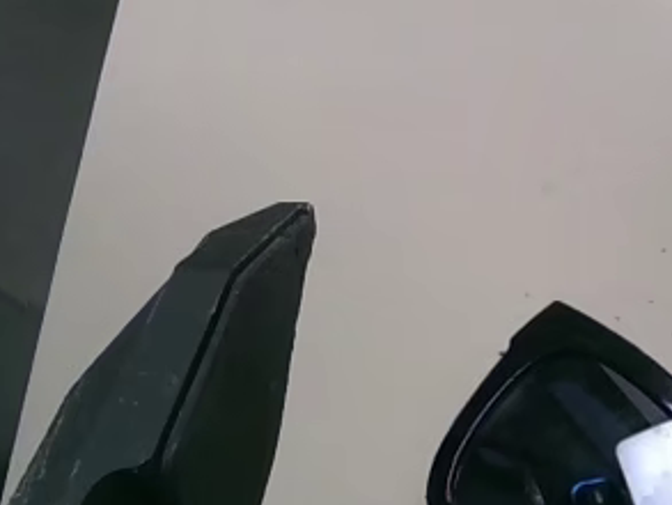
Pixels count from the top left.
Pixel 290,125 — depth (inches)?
Looks like 10.3 inches.
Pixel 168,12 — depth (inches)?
Looks like 12.0 inches.
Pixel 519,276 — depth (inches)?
Looks like 8.7 inches.
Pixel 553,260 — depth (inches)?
Looks like 8.9 inches.
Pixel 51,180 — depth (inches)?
Looks like 55.2 inches.
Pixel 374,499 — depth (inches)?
Looks like 6.9 inches.
